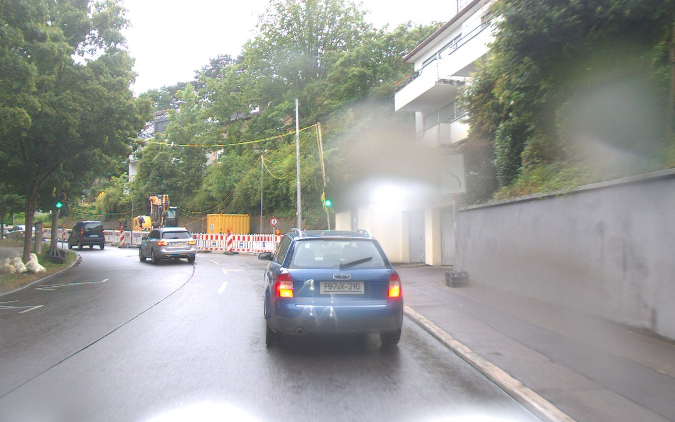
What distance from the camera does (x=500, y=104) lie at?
16.1m

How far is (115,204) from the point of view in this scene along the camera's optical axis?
6607 cm

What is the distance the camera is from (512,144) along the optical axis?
48.7 feet

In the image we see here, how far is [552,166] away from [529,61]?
2.13m

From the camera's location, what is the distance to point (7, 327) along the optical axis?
10.6 m

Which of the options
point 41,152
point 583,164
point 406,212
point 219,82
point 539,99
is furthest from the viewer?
point 219,82

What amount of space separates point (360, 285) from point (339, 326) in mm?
488

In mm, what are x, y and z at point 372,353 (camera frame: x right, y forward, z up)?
(389, 7128, -1509)

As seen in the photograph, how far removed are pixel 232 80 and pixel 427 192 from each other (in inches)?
1379

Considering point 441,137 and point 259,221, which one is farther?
point 259,221

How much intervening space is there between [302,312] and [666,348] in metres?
4.09

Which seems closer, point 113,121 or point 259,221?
point 113,121

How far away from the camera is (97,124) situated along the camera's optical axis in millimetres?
21931

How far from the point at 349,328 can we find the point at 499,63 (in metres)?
6.75

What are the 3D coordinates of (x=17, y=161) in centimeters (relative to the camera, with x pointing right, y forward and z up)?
(-1007, 2018, 148)

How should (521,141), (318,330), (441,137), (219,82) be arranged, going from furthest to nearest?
(219,82)
(441,137)
(521,141)
(318,330)

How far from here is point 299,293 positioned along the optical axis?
7.09 meters

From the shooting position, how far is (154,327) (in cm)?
962

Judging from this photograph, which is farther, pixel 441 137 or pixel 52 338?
pixel 441 137

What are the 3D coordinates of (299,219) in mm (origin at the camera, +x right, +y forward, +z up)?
(-2158, 36317, -456)

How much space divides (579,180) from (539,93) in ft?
11.2

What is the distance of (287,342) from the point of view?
8350 millimetres

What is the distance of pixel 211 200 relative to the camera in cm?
5361
